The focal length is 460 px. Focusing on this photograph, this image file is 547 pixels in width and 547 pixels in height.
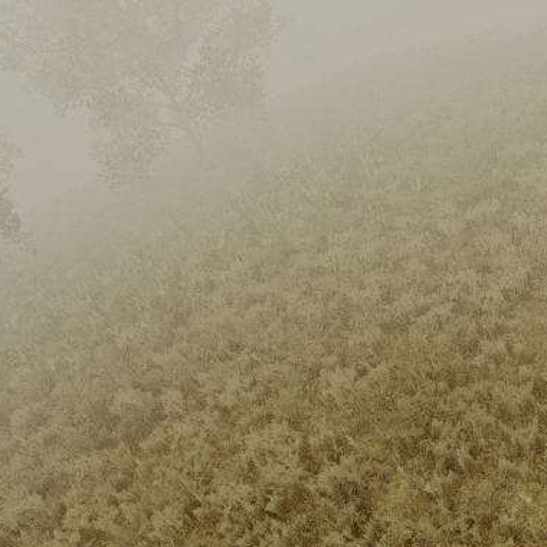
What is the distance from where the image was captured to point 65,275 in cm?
1561

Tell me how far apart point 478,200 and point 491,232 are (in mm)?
1898

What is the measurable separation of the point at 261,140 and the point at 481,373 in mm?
18650

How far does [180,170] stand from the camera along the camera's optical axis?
80.8 feet

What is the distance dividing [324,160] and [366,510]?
467 inches

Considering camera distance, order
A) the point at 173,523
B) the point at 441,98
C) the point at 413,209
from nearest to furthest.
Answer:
the point at 173,523 → the point at 413,209 → the point at 441,98

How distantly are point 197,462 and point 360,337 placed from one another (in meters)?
2.77

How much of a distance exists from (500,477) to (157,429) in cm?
477

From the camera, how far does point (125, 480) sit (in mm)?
6397

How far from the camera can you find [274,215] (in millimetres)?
11917

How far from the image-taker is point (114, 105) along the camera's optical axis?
19879 mm

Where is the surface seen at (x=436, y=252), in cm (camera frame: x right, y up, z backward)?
(287, 34, -790)

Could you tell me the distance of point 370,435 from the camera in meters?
5.37

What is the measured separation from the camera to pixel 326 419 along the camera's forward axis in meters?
5.92

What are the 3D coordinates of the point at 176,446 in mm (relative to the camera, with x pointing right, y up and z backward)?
(-1340, -2436, -6319)

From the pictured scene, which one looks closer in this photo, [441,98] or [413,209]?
[413,209]

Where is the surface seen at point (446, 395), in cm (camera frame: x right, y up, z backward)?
(199, -139, -497)

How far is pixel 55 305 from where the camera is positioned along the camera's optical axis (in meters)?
13.6

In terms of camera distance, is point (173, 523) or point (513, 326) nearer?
point (173, 523)

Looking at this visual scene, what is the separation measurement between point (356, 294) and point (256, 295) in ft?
9.25

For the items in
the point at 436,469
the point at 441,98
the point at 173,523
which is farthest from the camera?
the point at 441,98

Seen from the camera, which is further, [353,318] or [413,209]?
[413,209]

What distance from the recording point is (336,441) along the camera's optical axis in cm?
528
